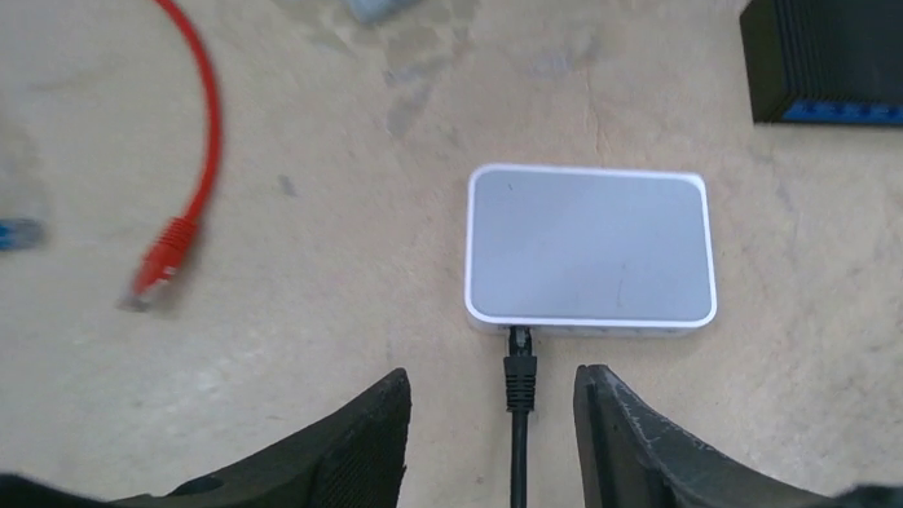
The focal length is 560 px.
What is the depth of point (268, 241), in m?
0.242
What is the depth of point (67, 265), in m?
0.231
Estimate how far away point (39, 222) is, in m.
0.234
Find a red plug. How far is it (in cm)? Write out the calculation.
Location: (166, 255)
Opposite edges: (128, 309), (191, 222)
Size in pixels = sqrt((191 - 128)^2 + (309 - 222)^2) = 107 px
Real size ≈ 4.4 cm
Distance from the camera = focal length * real size / size in pixels = 560 * 4.4 / 107 = 23.0 cm
